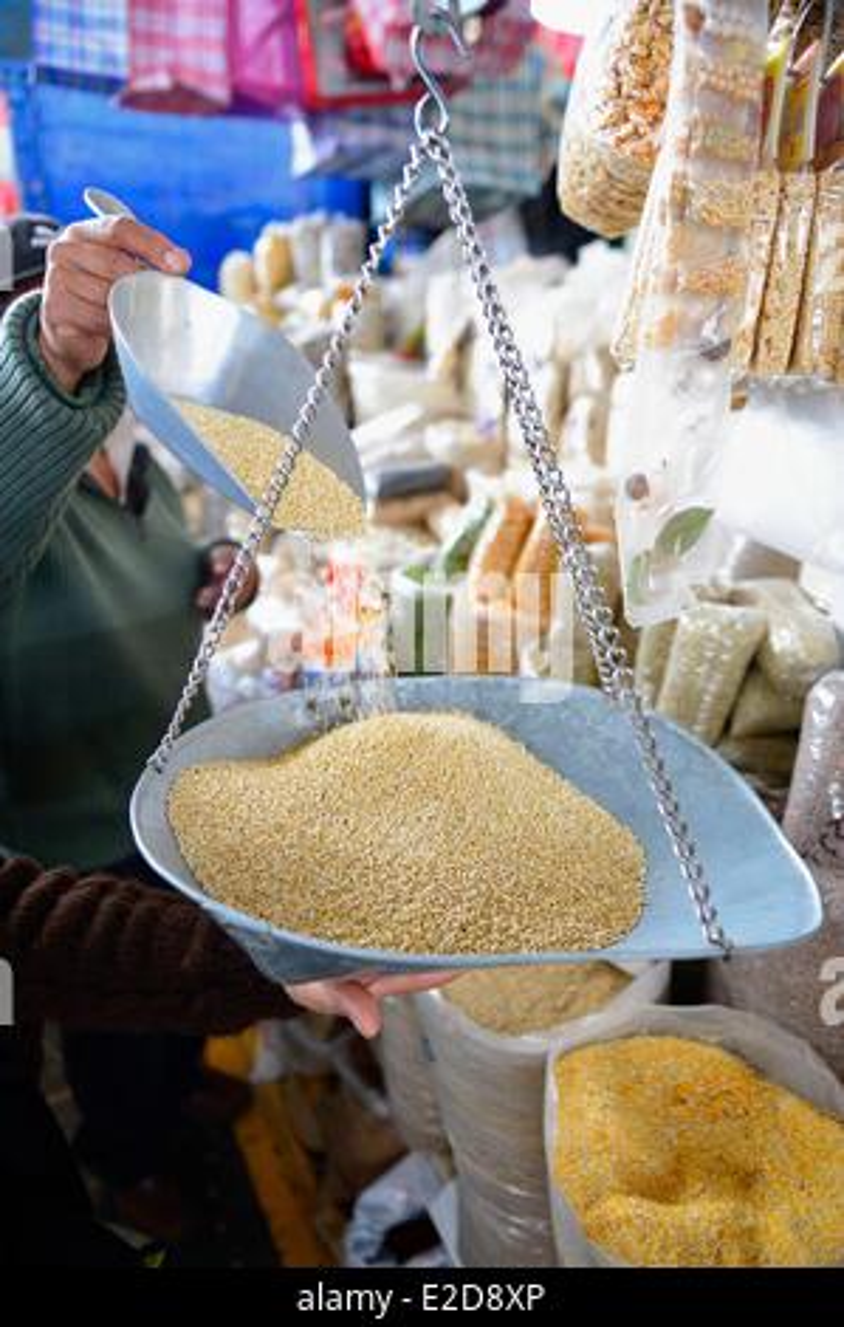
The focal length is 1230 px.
(1) Using depth, how far is the metal chain at (571, 543) from the metal scoop at (213, 371), in millimetres?
Solution: 334
(2) Using depth, how far is the point at (786, 975) from the plastic bag of grain at (512, 1091), in millimetres?
Solution: 242
(3) Using depth, how far is the point at (636, 467) from the point at (670, 1102), in millimetres?
Solution: 454
(4) Tell me how far into the scene the point at (18, 515) sits, measured from the camera. In millimetres, please.
Solution: 872
(5) Estimate depth: the plastic bag of grain at (512, 1091). In millimetres, please.
Solution: 985
(6) Give the depth of the metal scoop at (213, 371) relative to the camera. In millimetres, please.
Solution: 846
(7) What's the z-distance of the metal chain at (571, 543) from the camera, in millimetres?
Solution: 637
(8) Is the point at (636, 467) more distant from the camera than 400 millimeters? Yes or no?
Solution: Yes.
